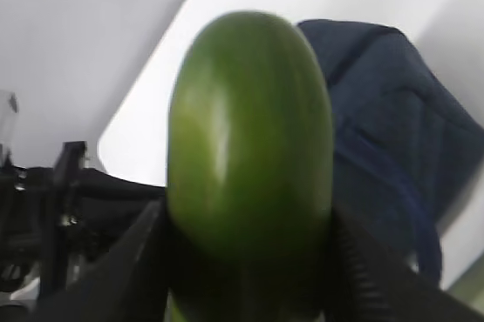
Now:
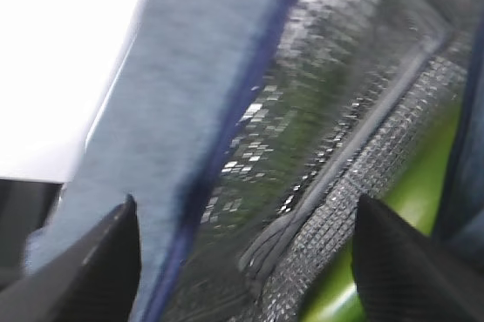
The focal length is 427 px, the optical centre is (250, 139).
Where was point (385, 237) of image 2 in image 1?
on the gripper
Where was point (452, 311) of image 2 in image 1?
on the gripper
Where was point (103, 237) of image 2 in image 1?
on the gripper
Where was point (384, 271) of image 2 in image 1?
on the gripper
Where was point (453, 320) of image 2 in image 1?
on the gripper
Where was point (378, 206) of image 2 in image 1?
on the gripper
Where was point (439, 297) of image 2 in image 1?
on the gripper
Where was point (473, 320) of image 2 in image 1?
on the gripper
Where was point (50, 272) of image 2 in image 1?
on the gripper
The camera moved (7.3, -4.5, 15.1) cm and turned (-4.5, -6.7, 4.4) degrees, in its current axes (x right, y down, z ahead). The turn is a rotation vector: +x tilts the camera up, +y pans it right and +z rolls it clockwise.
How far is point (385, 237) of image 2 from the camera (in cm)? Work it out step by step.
In image 1: it moves with the camera, so can't triangulate
Depth ≈ 9.8 cm
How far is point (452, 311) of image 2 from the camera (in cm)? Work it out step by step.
In image 1: it moves with the camera, so can't triangulate
Depth ≈ 7.0 cm
